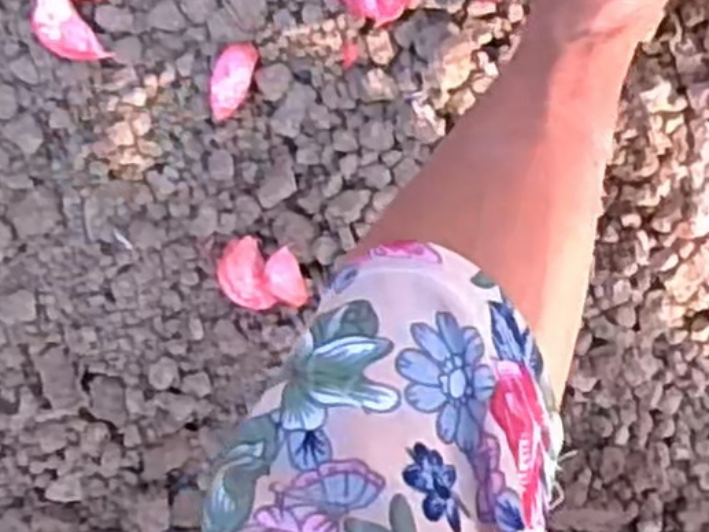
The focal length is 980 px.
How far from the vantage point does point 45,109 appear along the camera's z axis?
481 millimetres

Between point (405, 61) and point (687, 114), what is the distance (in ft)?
0.421

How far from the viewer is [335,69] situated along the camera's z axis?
0.462 metres

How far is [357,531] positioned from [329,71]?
1.001 ft

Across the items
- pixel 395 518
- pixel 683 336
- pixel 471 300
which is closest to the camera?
pixel 395 518

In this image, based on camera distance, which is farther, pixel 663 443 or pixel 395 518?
pixel 663 443

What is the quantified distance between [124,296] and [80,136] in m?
0.079

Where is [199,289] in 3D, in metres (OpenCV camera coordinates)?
(-0.073, 0.011, 0.478)

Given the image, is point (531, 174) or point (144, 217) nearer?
point (531, 174)

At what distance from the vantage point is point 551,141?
29.6 centimetres

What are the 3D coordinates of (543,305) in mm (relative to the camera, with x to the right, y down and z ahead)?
(51, 11, 263)

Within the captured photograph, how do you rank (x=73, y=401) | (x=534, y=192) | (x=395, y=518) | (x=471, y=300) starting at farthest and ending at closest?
(x=73, y=401) → (x=534, y=192) → (x=471, y=300) → (x=395, y=518)

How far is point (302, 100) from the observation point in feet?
1.527

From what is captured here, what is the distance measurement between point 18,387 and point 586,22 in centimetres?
32.3

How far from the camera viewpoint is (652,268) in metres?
0.430

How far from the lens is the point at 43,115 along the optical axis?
1.580 feet

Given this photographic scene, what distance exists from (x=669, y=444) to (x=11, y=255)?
1.071 feet

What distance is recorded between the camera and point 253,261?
0.460 m

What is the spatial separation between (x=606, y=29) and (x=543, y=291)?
0.114 meters

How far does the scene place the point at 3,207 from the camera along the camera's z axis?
0.492 m

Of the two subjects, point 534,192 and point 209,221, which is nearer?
point 534,192

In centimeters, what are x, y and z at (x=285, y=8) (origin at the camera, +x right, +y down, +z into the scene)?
(-3.2, -12.0, 46.1)

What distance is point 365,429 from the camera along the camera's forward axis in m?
0.216
